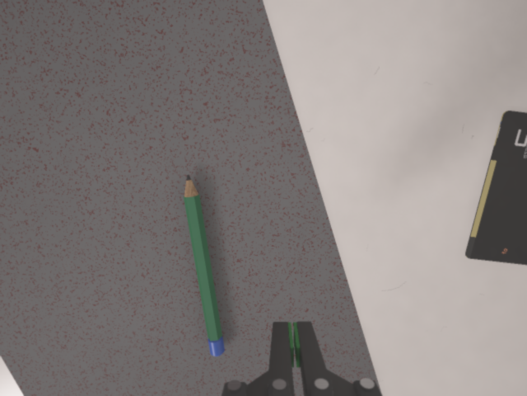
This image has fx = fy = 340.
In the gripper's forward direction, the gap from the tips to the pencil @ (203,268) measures 42 millimeters.
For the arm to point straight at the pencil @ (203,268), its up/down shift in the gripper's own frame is 11 millimeters up.
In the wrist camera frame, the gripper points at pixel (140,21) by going up.
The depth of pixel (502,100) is 182 millimeters.
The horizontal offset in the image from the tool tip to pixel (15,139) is 149 millimeters to the left.
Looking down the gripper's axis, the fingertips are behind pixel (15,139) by 49 millimeters.
